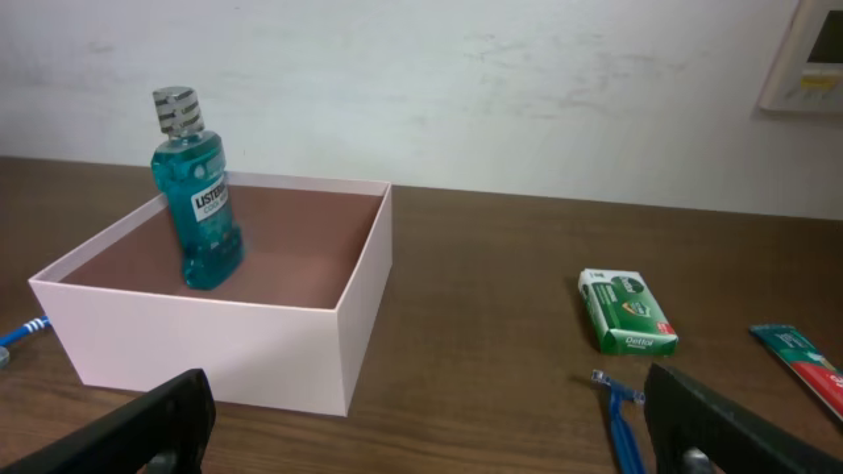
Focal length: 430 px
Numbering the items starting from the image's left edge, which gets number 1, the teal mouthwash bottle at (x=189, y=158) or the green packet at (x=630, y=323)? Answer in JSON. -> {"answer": "the teal mouthwash bottle"}
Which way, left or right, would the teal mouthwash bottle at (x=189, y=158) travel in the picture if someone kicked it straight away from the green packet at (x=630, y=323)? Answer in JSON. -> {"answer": "left"}
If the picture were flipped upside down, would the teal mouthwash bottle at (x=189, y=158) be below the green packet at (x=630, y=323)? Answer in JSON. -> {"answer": "yes"}
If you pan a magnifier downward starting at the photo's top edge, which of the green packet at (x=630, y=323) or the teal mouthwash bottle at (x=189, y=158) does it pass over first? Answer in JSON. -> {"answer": "the teal mouthwash bottle"}
